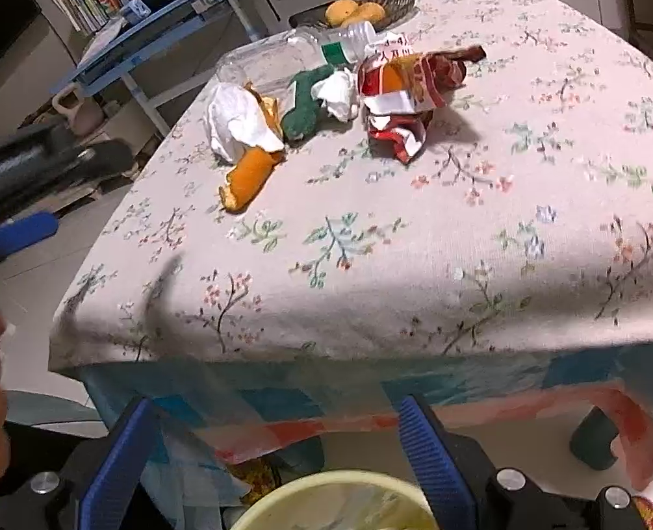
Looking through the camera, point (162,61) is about 147.0 centimeters away.
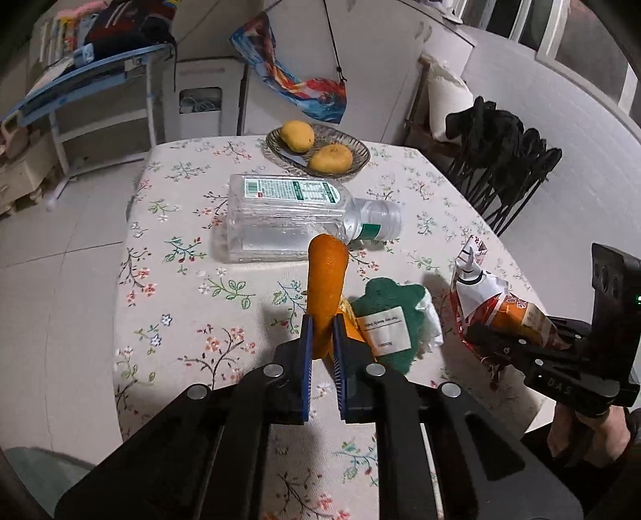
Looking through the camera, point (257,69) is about 75.7 centimeters away.
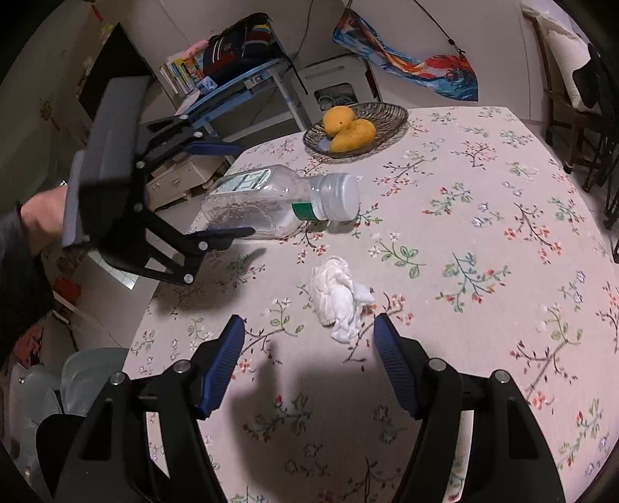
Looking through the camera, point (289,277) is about 19.5 centimeters away.
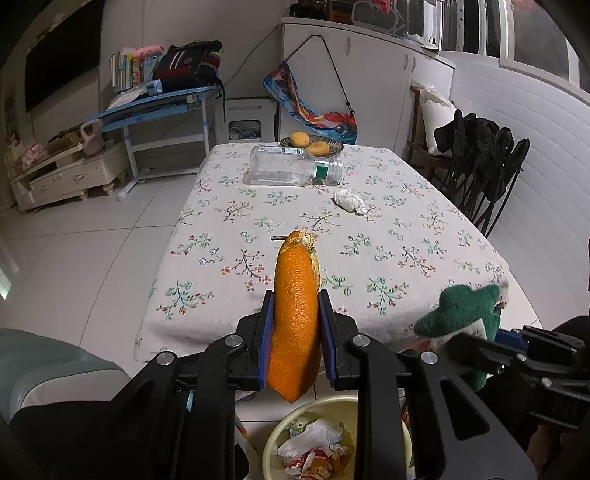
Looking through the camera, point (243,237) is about 27.1 centimeters away.
